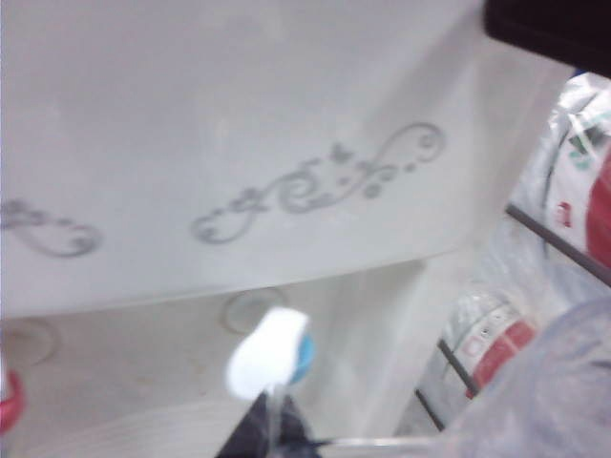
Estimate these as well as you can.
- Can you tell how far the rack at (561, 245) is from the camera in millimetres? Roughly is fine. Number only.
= 380
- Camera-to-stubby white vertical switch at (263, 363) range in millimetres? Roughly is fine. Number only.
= 141
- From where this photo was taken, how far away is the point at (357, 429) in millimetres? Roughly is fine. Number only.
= 257
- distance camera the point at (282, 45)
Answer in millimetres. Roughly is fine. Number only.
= 111
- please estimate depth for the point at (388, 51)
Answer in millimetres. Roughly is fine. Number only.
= 121
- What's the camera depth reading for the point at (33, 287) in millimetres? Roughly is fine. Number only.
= 127
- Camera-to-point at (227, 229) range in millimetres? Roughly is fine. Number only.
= 138
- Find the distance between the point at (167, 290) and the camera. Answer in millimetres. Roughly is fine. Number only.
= 143
